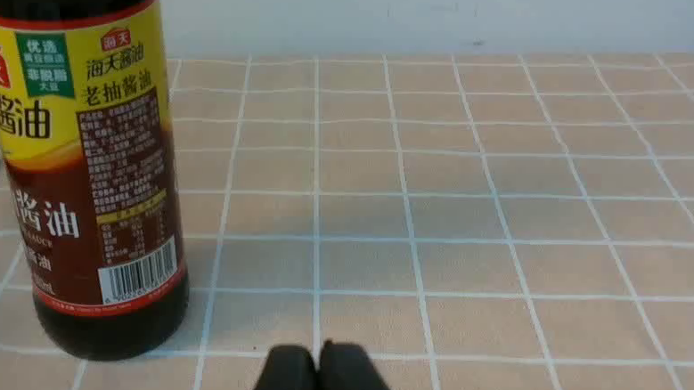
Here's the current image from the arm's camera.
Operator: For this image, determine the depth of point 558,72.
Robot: Approximately 0.558 meters
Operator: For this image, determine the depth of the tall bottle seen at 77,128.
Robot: Approximately 0.245 meters
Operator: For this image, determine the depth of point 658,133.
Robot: Approximately 0.488 meters
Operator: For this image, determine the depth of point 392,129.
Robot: Approximately 0.492 meters
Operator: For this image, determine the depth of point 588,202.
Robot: Approximately 0.428 meters
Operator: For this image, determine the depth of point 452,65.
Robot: Approximately 0.569 meters
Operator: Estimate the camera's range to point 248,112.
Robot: Approximately 0.510 meters
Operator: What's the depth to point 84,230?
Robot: Approximately 0.269 meters
